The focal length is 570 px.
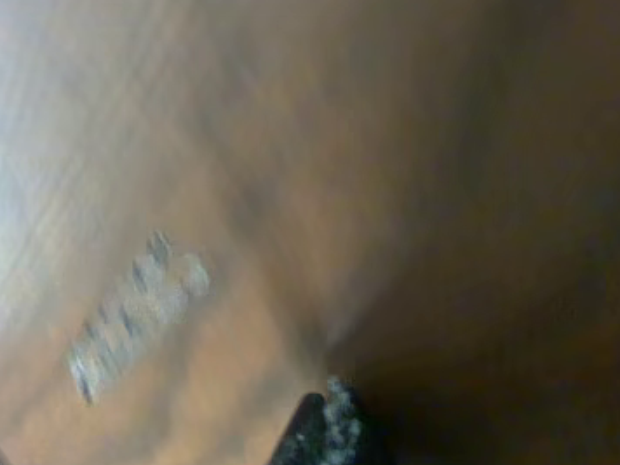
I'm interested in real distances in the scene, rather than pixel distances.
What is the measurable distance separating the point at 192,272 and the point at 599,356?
0.079m

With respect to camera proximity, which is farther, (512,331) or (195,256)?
(195,256)

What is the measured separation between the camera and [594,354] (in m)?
0.067

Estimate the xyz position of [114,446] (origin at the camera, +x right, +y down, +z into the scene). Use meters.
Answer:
(-0.055, 0.060, 0.158)

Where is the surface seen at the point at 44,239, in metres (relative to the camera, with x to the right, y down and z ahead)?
(-0.076, 0.002, 0.162)

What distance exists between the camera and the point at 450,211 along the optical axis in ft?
0.252

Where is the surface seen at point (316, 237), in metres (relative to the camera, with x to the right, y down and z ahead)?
(0.001, 0.001, 0.094)

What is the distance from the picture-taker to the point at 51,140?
5.86 inches

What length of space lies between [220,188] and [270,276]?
2.0cm

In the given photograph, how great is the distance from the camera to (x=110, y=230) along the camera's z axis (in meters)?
0.137

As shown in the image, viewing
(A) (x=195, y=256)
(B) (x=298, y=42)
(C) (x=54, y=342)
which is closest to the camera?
(B) (x=298, y=42)

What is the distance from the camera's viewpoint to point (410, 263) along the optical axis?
0.082m

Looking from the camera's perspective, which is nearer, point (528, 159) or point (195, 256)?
point (528, 159)

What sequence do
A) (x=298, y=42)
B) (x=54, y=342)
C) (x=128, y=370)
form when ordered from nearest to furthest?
(x=298, y=42) < (x=128, y=370) < (x=54, y=342)

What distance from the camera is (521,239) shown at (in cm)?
7.1

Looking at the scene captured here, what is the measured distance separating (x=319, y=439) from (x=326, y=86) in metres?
0.052

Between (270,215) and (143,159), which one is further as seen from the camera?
(143,159)

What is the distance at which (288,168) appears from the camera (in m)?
0.095

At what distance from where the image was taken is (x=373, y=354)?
0.090 metres

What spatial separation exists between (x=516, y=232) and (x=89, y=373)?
0.131 metres

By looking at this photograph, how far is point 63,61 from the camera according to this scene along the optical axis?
138 millimetres

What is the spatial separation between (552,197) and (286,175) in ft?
0.144
